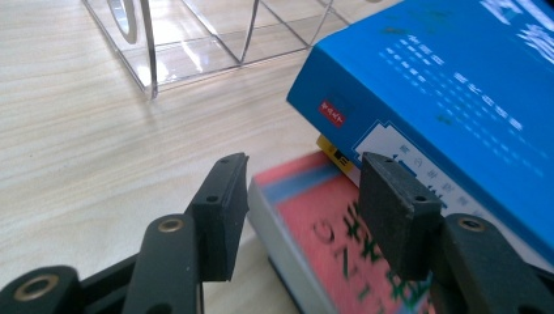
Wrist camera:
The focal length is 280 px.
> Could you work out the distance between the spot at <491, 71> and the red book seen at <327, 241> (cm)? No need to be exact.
9 centimetres.
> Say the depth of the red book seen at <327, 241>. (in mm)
110 millimetres.
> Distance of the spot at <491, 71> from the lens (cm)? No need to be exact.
11 centimetres.
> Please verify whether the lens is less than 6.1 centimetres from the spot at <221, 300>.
No.
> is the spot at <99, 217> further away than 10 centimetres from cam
Yes.
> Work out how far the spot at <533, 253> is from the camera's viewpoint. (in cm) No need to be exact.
7 centimetres.
